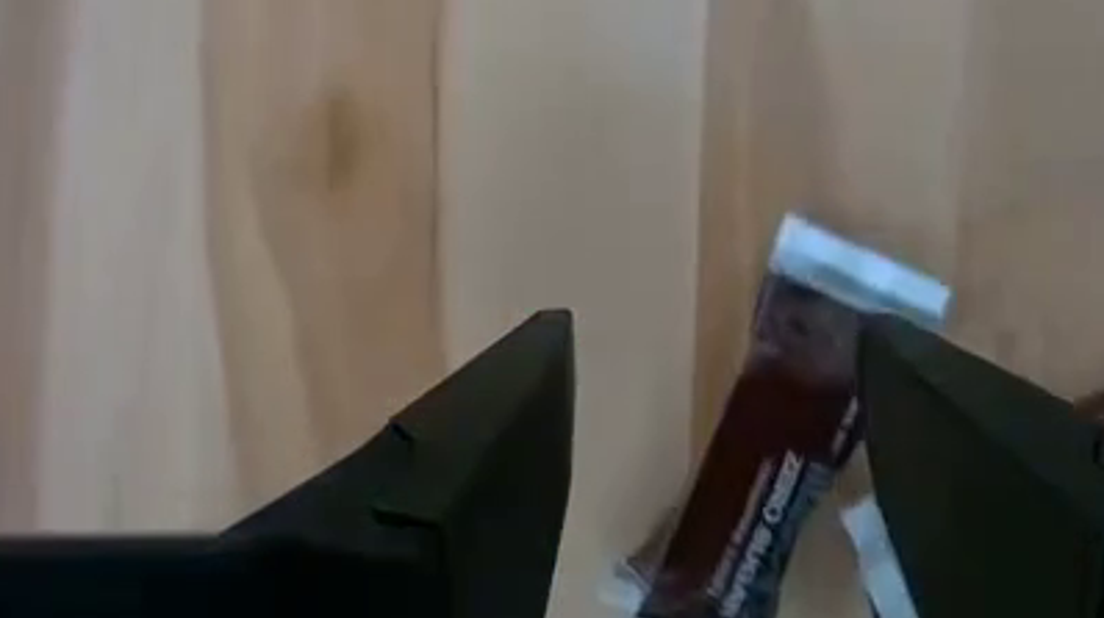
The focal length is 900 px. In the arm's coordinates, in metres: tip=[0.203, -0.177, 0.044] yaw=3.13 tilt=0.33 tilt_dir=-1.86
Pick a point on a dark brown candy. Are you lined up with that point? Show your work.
Dark brown candy: at (766, 478)
Going straight down, the gripper lands at: (670, 292)
Error right in the image ≈ 0.015 m
Error up in the image ≈ -0.030 m
Image right, in the arm's axes = (cos(yaw), sin(yaw)) = (cos(3.13), sin(3.13)) = (-1.000, 0.012)
Image up, in the arm's axes = (-sin(yaw), cos(yaw)) = (-0.012, -1.000)
Move = error right × image right + error up × image up = 0.015 × (-1.000, 0.012) + (-0.030) × (-0.012, -1.000) = (-0.015, 0.030) m
Goal = tip + move = (0.203, -0.177) + (-0.015, 0.030) = (0.188, -0.147) m
Length of the move = √((-0.015)² + 0.030²) = 0.034 m
Lined up (within 0.02 m)? 0.034 ≥ 0.02, so no
